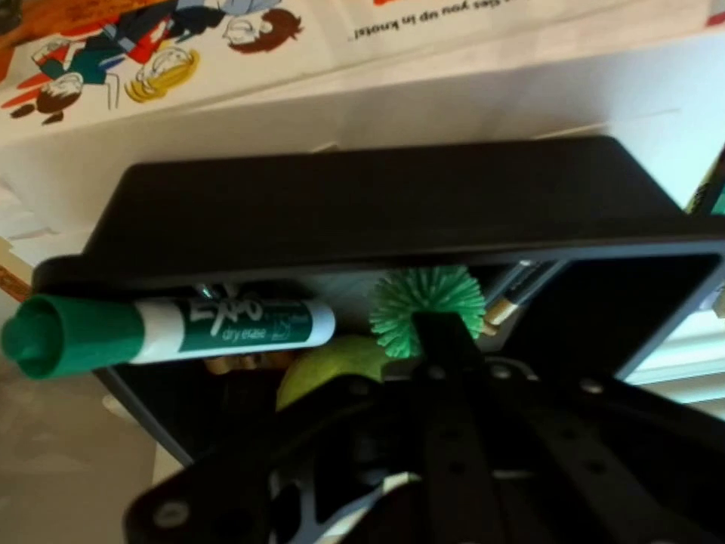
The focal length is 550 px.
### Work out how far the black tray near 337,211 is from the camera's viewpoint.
0.136m

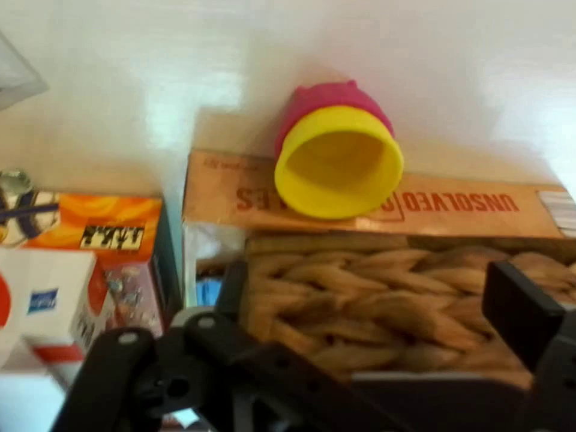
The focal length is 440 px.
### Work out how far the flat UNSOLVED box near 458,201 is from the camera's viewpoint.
0.264m

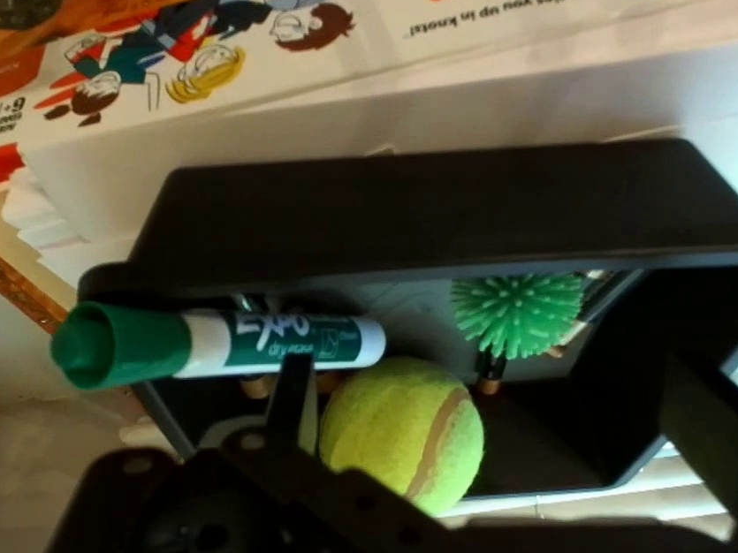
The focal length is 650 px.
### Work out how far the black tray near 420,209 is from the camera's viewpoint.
0.155m

